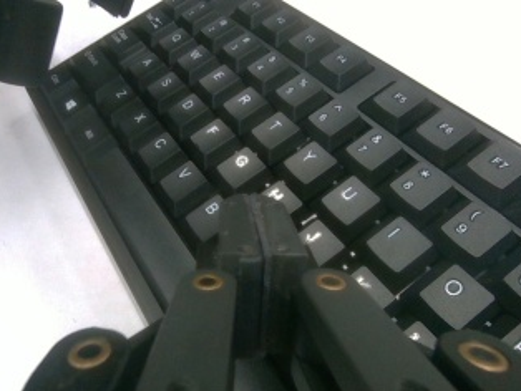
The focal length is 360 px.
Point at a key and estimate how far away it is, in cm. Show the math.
Location: (458, 304)
Edges: (420, 314), (483, 288)
Size in pixels = √((483 − 420)² + (314 − 288)²) = 68 px
True size ≈ 1.7 cm
Distance = focal length × true size ÷ size in pixels = 360 × 1.7 ÷ 68 = 9.0 cm
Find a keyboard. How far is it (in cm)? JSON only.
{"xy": [216, 103], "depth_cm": 14.8}
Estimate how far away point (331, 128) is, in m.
0.126
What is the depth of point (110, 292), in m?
0.135
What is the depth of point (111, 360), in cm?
5.3
